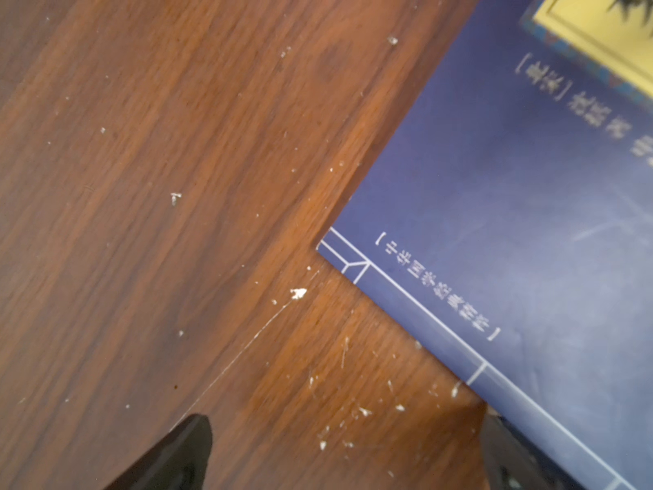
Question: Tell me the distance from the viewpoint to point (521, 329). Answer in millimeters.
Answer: 85

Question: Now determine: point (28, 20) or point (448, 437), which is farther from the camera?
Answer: point (28, 20)

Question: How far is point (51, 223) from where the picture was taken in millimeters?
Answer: 136

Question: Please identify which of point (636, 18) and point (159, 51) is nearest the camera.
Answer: point (636, 18)

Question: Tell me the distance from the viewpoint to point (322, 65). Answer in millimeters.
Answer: 111

